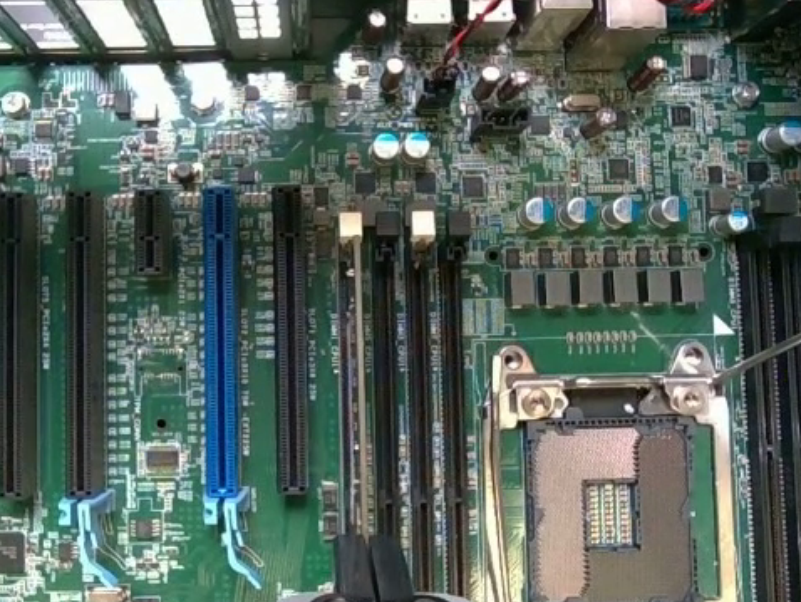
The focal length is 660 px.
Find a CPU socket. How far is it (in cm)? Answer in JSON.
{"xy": [612, 505], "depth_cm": 19.9}
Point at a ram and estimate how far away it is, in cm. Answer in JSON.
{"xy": [352, 386], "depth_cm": 20.1}
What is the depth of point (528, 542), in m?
0.199
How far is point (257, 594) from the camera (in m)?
0.199
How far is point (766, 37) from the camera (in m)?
0.209
